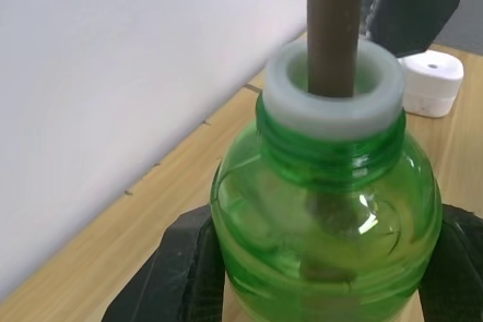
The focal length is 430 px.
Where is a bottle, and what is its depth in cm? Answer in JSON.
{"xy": [326, 235], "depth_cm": 6.8}
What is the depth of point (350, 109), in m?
0.059
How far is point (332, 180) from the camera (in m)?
0.064
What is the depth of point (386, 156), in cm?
6.5
